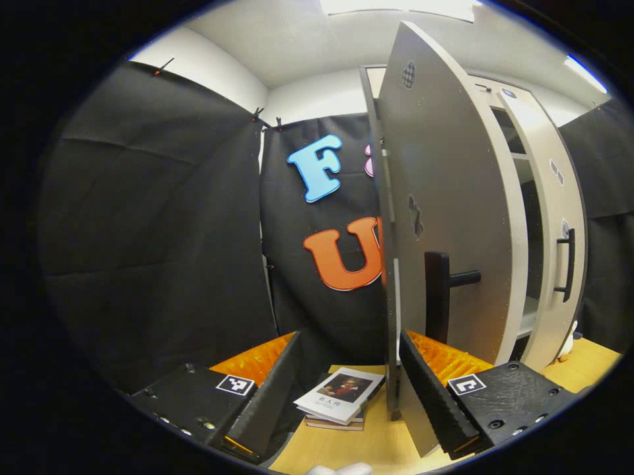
Of the pair point (202, 357) and point (256, 287), the one farther out is point (256, 287).
Of point (193, 337) and point (261, 130), the one with the larger depth is point (261, 130).
As the crow flies, point (193, 337) to point (235, 130) is 360 mm.
